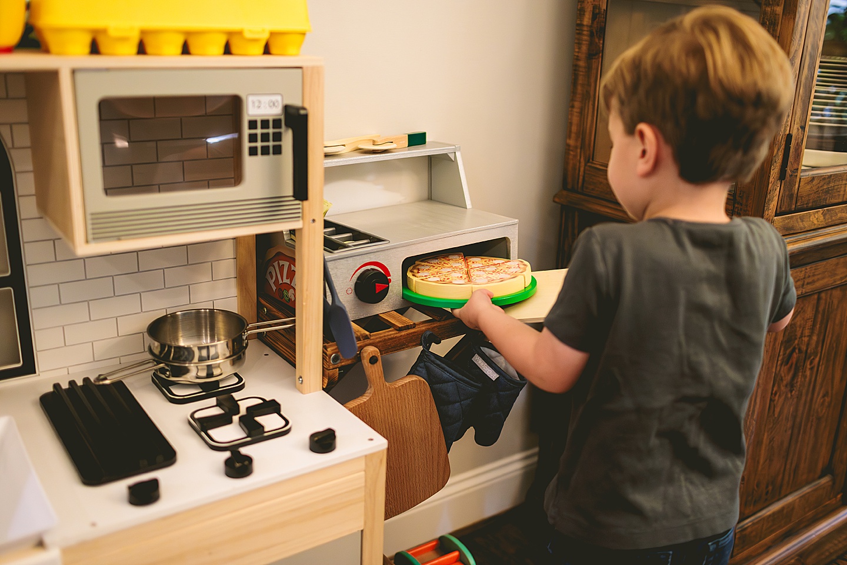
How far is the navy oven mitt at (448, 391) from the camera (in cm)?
152.4
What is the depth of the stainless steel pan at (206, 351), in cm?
137.4
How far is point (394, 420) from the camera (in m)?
1.516
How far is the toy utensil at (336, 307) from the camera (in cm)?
134.5
